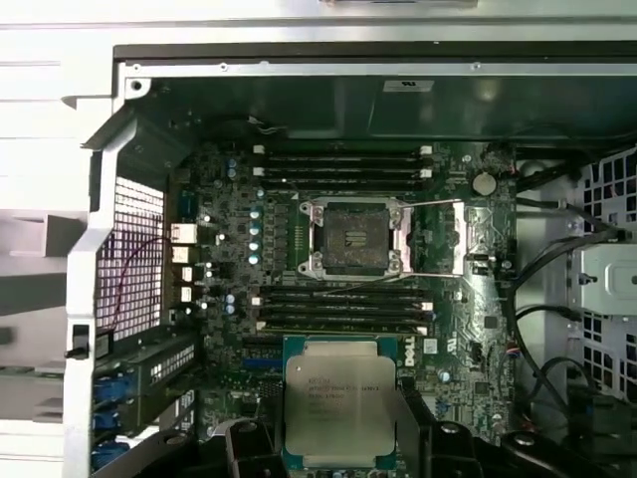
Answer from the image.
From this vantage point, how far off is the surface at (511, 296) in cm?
34.0 cm
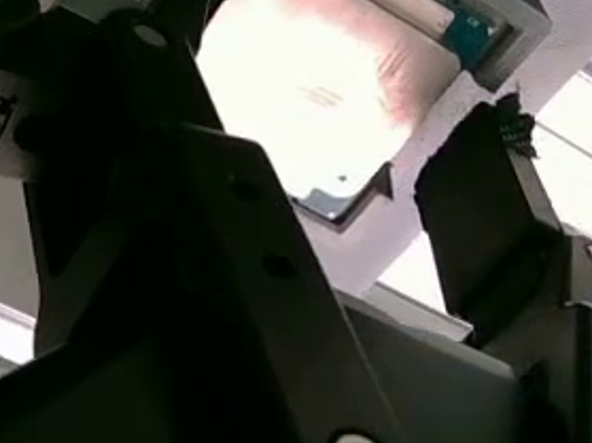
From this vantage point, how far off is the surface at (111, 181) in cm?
9.7 cm
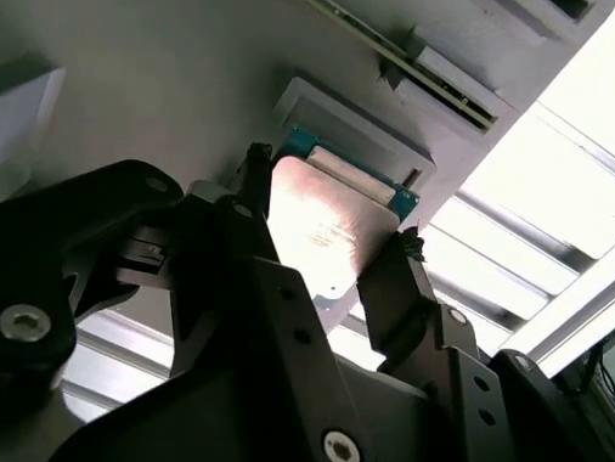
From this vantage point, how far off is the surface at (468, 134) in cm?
14.9 cm
